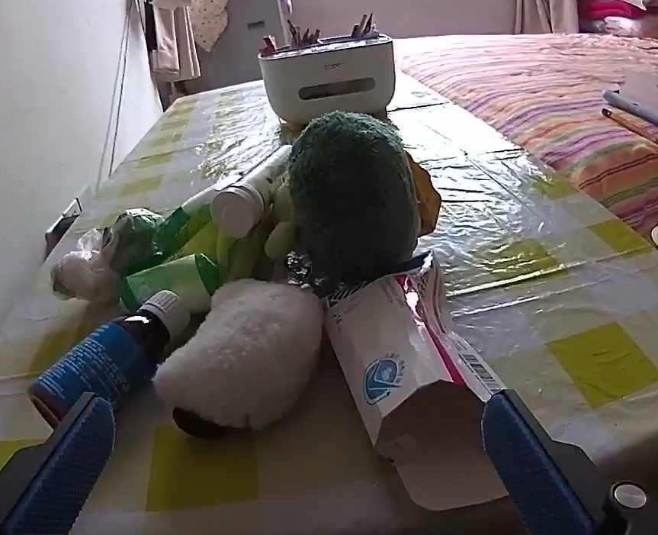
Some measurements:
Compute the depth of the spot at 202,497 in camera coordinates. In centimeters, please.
Approx. 19.7 cm
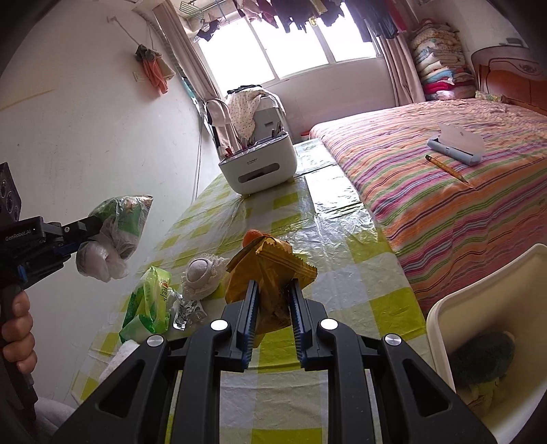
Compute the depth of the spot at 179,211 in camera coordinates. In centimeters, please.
Approx. 102.8 cm
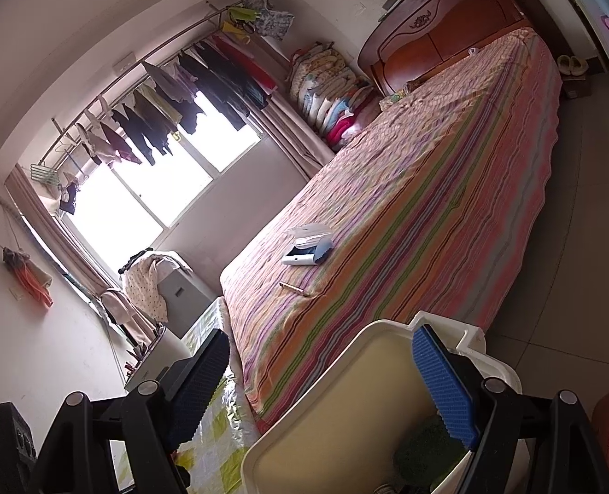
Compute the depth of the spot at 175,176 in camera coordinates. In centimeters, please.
Approx. 273.9 cm
